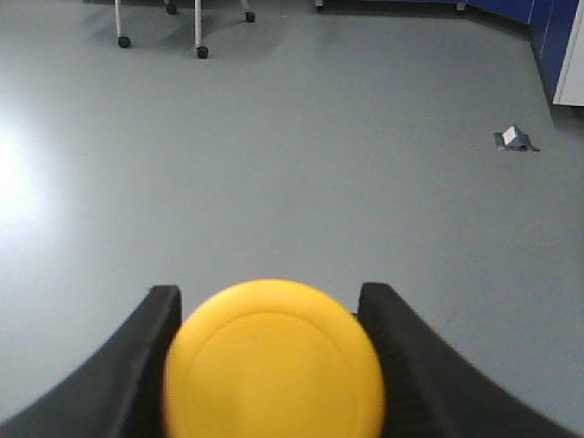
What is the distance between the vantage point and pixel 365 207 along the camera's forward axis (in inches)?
71.41

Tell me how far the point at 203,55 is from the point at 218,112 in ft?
1.889

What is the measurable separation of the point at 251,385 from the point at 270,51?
2.837 metres

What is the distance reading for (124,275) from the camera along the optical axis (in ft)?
5.239

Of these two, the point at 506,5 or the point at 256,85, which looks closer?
the point at 256,85

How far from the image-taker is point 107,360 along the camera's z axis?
88 mm

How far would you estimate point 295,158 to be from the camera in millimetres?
2039

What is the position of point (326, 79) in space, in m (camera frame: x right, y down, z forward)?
(0.150, -0.611, 2.538)

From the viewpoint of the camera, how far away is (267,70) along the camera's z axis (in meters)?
2.635

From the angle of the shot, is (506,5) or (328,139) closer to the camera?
(328,139)

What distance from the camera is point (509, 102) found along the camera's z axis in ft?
7.590

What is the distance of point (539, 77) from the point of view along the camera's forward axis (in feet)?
8.140

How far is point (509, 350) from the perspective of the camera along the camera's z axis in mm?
1384

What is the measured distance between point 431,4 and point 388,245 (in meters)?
2.110

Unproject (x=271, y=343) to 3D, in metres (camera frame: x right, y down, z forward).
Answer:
(-0.003, 0.020, 0.098)

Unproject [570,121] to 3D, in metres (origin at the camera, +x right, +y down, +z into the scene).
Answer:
(1.014, -0.357, 2.184)

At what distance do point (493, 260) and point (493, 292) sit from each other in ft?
0.406

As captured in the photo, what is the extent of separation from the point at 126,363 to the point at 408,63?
8.915ft

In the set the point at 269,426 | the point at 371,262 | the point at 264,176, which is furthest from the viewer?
the point at 264,176

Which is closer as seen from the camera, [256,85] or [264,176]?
[264,176]

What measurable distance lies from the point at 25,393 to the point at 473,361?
0.998 m

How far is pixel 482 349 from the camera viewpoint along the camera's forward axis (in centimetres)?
138.8

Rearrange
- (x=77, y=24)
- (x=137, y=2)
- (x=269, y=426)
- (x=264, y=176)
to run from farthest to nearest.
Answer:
(x=137, y=2)
(x=77, y=24)
(x=264, y=176)
(x=269, y=426)
